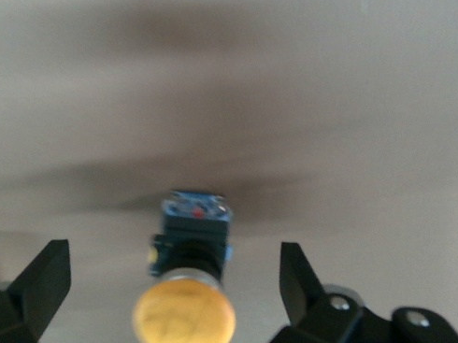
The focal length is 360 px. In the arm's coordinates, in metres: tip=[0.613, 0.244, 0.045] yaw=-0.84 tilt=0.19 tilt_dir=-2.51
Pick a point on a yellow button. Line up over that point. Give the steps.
Yellow button: pixel (179, 310)
Spot straight below the gripper: (178, 251)
Offset right in the picture ≈ 0.002 m
Offset up in the picture ≈ -0.006 m
Picture right, in the arm's axes = (cos(yaw), sin(yaw)) = (cos(-0.84), sin(-0.84)) = (0.667, -0.745)
Picture up, in the arm's axes = (-sin(yaw), cos(yaw)) = (0.745, 0.667)
Move = offset right × picture right + offset up × picture up = 0.002 × (0.667, -0.745) + (-0.006) × (0.745, 0.667) = (-0.003, -0.005) m
Target = tip + move = (0.613, 0.244) + (-0.003, -0.005) = (0.610, 0.239) m
Distance to move = √((-0.003)² + (-0.005)²) = 0.006 m
Lined up to begin with (within 0.02 m)? 0.006 < 0.02, so yes
